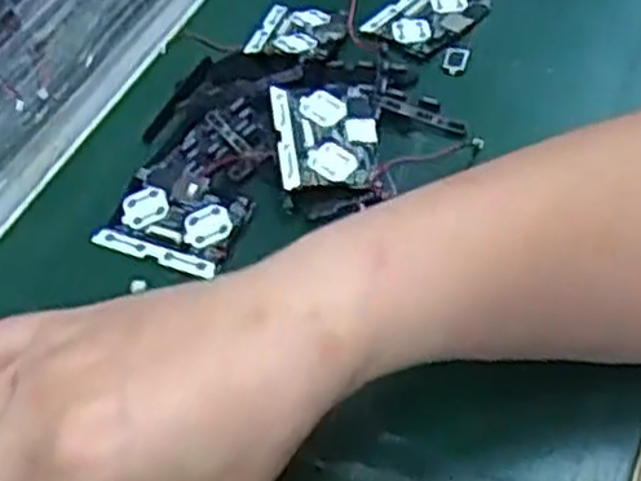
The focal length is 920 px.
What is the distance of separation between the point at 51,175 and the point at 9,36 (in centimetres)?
7.0

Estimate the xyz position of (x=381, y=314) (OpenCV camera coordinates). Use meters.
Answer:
(0.019, 0.023, 0.281)

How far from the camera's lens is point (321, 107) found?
451 mm

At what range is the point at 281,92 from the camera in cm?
45.0

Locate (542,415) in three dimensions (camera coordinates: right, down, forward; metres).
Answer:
(0.086, 0.068, 0.351)

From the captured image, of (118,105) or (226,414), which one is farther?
(118,105)

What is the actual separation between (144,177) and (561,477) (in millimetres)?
239

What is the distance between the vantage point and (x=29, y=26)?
0.46 meters

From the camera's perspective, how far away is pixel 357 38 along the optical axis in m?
0.50

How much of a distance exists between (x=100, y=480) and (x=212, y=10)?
1.250ft

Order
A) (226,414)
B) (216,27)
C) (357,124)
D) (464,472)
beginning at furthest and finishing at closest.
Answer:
(216,27)
(357,124)
(464,472)
(226,414)

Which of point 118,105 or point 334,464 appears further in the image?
point 118,105

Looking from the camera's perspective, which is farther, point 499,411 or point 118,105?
point 118,105

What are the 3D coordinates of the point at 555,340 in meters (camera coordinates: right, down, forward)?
(0.082, 0.035, 0.316)

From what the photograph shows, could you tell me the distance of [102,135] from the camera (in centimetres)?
47.3

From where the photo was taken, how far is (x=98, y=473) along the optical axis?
0.26 meters

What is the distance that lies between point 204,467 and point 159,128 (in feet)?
0.78

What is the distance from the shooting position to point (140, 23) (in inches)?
20.72

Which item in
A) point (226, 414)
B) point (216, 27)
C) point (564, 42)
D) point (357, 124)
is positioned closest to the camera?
point (226, 414)

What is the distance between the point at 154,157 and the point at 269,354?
211 millimetres

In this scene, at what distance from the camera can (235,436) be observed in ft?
0.89

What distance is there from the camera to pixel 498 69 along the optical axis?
482 mm

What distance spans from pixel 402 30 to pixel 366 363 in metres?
0.27
